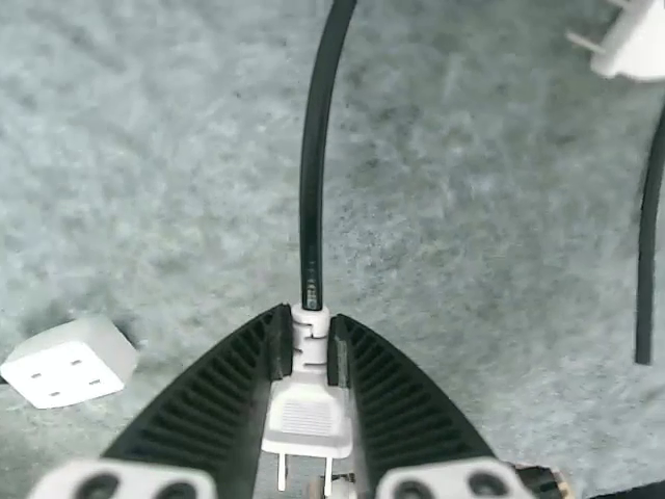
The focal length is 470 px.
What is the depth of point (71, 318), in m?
0.206
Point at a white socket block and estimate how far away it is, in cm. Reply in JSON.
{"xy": [69, 361], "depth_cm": 18.9}
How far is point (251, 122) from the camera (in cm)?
16.3
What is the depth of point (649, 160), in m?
0.165
